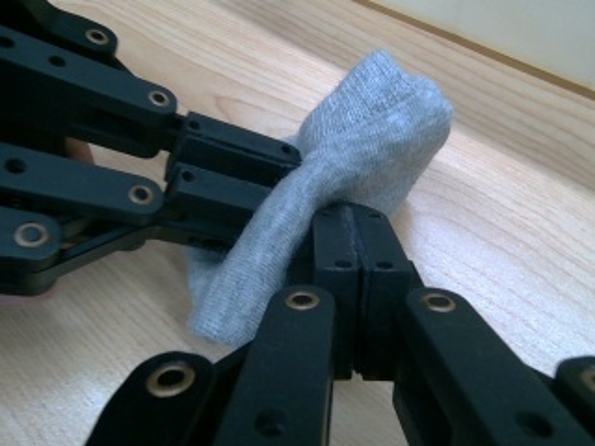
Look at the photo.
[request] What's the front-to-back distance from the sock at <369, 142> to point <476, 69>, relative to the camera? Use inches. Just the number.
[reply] 3.1
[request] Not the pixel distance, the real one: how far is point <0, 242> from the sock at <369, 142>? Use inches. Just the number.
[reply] 2.8
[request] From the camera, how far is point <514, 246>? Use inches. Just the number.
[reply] 5.0
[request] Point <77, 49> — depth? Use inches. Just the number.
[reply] 4.0
